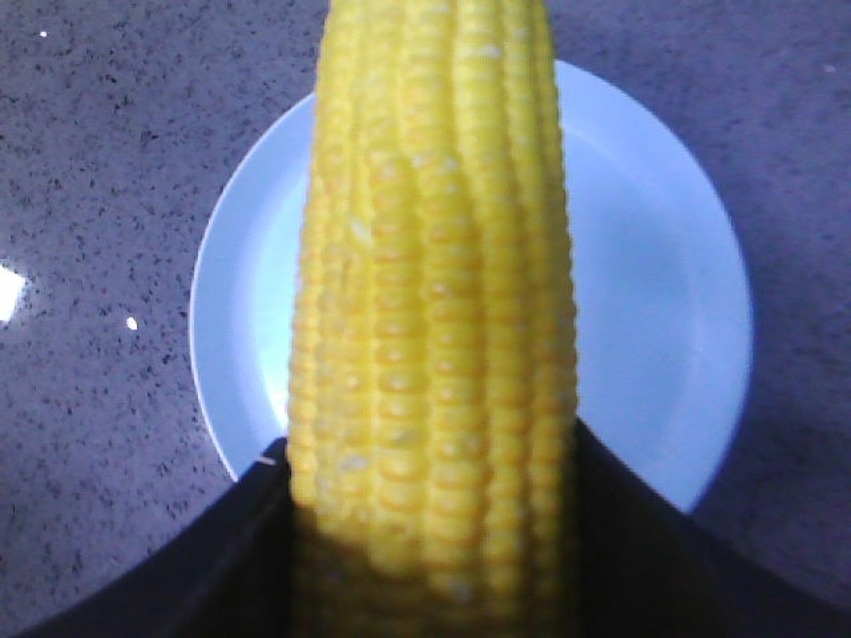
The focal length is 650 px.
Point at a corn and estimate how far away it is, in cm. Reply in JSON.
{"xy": [432, 320], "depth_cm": 8.5}
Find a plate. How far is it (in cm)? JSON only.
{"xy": [665, 279], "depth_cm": 22.2}
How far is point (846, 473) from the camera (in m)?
0.208
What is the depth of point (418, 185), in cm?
8.9
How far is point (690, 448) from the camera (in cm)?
20.4
